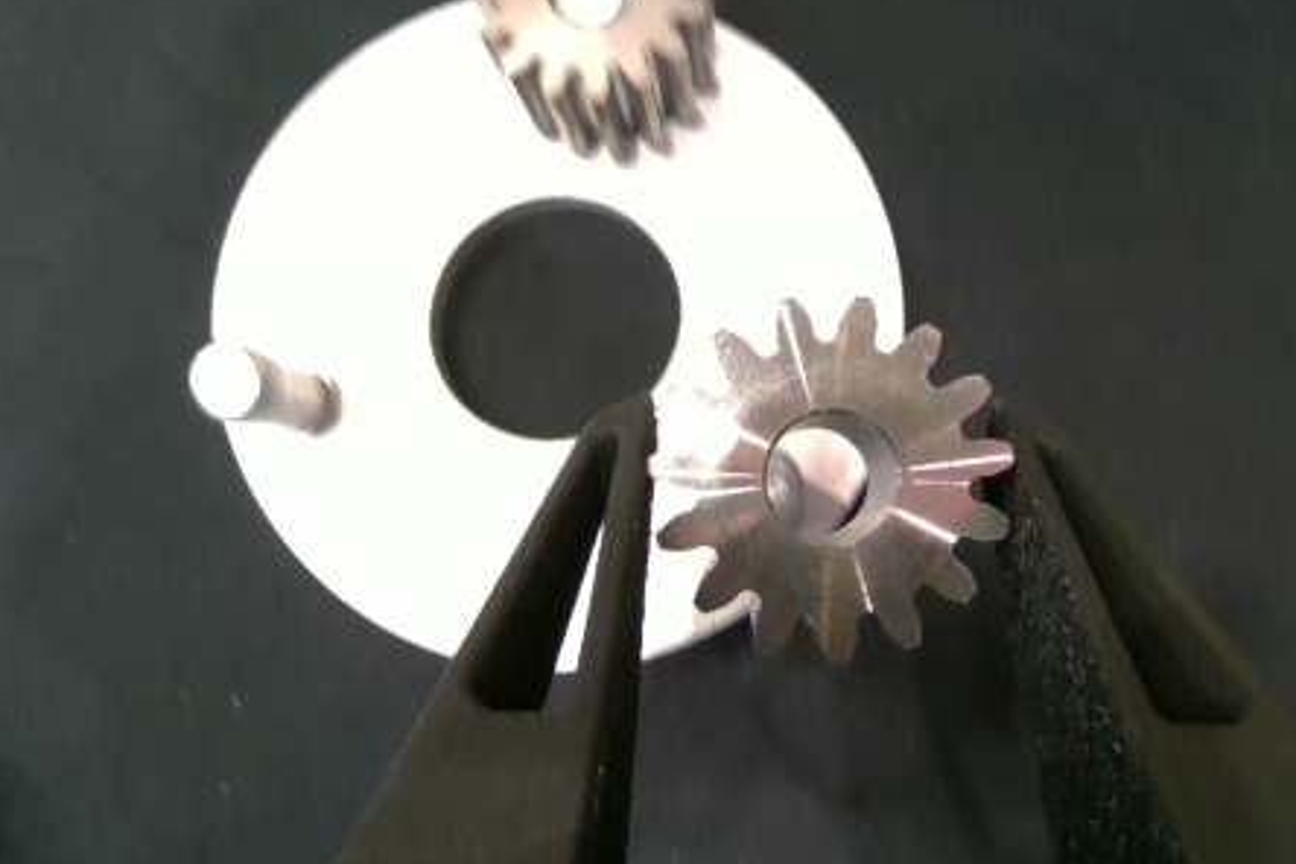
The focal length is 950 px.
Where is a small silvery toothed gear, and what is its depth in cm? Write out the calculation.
Location: (594, 4)
Endpoints: (488, 49), (713, 49)
Size in pixels = 713 - 488 = 225 px
Physical size ≈ 4.0 cm
Distance = focal length · physical size / size in pixels = 950 · 4.0 / 225 = 16.9 cm
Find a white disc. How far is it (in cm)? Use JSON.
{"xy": [404, 156], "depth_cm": 18.8}
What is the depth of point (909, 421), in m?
0.11
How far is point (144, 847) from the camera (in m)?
0.19
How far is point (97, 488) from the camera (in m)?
0.19
